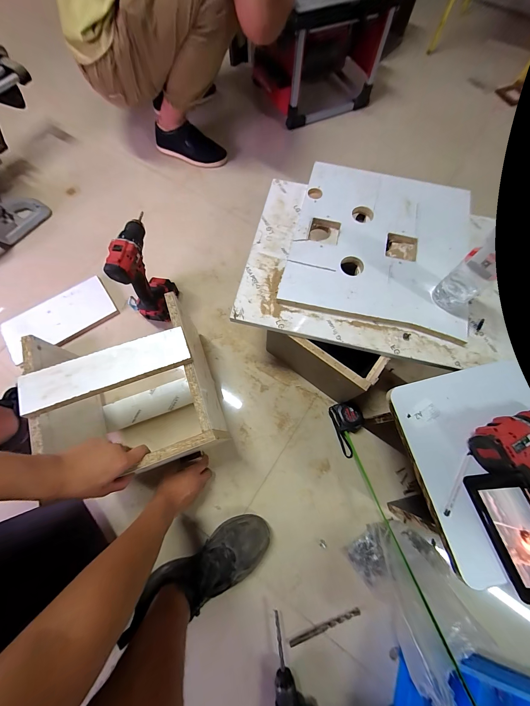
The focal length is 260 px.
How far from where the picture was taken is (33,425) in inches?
17.88

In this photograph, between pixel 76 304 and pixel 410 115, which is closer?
pixel 76 304

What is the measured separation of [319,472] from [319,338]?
0.339m

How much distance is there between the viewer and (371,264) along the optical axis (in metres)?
0.558

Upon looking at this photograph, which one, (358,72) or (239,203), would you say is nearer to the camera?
(239,203)

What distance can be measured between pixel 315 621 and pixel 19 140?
174.9 centimetres

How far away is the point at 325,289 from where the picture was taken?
1.755ft

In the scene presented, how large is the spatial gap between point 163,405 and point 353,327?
49.7 cm

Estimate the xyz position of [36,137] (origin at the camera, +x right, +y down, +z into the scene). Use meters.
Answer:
(-0.855, -0.805, 0.977)

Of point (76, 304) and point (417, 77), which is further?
point (417, 77)

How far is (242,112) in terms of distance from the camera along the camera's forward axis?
3.369ft

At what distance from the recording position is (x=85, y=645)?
0.234m

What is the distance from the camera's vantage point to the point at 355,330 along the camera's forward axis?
0.530m

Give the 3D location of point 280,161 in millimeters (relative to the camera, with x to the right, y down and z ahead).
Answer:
(65, -817, 1115)

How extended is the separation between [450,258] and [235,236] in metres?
0.597

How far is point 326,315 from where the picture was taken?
1.769ft

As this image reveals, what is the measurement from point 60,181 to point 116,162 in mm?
201

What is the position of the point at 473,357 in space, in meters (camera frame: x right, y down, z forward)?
(0.407, 0.008, 0.510)

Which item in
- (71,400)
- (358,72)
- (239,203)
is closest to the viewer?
(71,400)

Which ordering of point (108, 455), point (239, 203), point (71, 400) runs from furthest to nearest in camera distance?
point (239, 203) → point (71, 400) → point (108, 455)

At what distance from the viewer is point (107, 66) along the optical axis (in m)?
0.682

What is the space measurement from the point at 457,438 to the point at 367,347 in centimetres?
21.2

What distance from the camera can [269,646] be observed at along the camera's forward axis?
0.514 m
